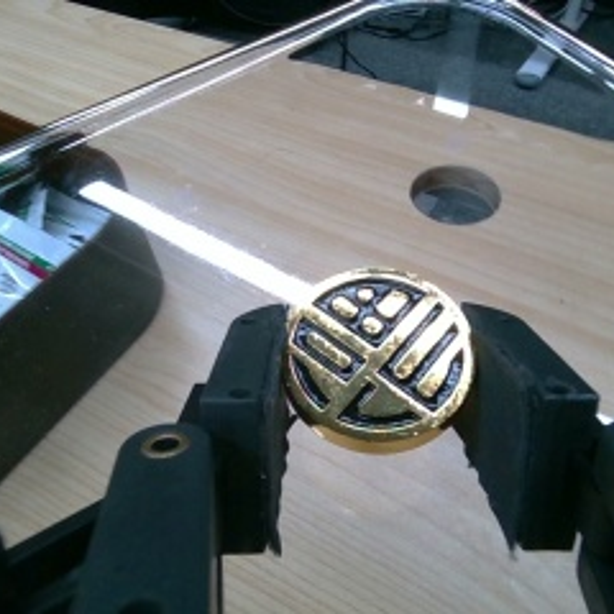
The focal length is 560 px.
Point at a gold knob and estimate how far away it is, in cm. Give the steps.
Pixel: (379, 364)
Edges: (378, 269), (378, 451)
Span in pixels = 451 - 269 = 182 px
True span ≈ 3.2 cm
Distance = focal length × true span / span in pixels = 560 × 3.2 / 182 = 9.8 cm
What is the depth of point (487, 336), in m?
0.088
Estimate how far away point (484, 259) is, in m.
0.280
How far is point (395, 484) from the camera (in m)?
0.213
